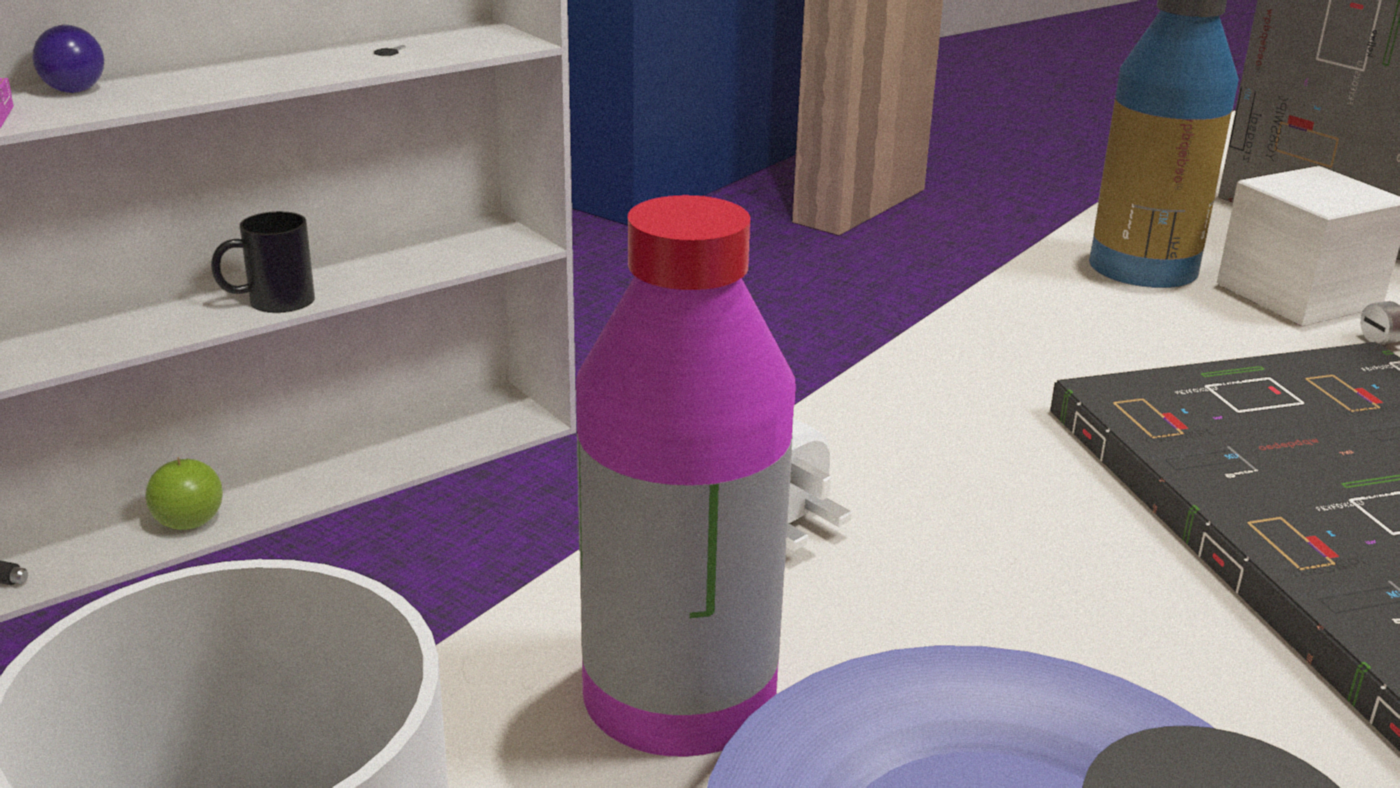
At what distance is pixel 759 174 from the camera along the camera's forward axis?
110.94 inches

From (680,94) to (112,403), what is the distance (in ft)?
4.004

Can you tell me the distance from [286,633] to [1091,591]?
0.857 feet

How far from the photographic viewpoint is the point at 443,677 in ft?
1.391

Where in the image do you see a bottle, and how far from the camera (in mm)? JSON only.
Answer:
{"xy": [683, 489], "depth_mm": 355}

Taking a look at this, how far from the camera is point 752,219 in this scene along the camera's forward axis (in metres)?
2.601

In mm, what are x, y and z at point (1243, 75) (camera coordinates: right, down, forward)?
(294, -172, 773)

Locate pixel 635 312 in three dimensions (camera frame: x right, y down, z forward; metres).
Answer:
(-0.016, -0.020, 0.353)

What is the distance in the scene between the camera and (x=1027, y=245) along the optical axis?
2.519 metres

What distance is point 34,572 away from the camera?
1579 mm

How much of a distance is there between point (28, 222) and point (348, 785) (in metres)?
1.438

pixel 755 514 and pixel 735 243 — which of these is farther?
pixel 755 514

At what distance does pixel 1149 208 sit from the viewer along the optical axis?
675 mm

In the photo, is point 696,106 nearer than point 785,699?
No

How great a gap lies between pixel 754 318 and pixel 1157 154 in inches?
14.74

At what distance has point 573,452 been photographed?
72.86 inches

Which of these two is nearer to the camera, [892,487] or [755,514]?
[755,514]

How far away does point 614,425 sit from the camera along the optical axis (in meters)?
0.354
